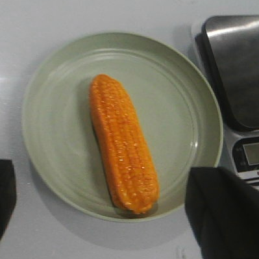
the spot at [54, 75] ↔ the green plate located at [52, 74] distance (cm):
0.2
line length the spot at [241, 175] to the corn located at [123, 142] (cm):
12.2
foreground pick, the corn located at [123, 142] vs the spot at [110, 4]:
corn located at [123, 142]
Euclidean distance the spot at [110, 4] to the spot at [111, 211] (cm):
25.0
